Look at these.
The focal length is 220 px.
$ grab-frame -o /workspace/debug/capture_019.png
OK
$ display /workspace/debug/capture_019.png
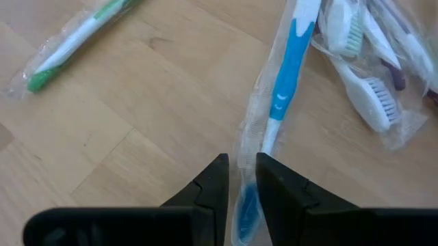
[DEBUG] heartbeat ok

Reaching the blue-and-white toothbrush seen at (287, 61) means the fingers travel 2 cm right, 5 cm up and 2 cm forward.
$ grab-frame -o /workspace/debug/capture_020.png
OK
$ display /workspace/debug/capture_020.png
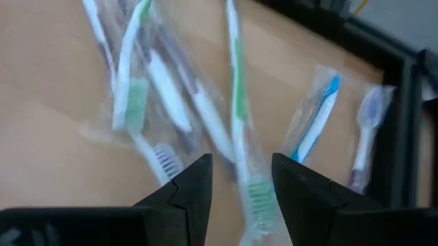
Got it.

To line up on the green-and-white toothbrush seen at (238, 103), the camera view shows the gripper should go up.
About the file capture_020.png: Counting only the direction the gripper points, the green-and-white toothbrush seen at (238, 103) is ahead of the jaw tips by 5 cm.
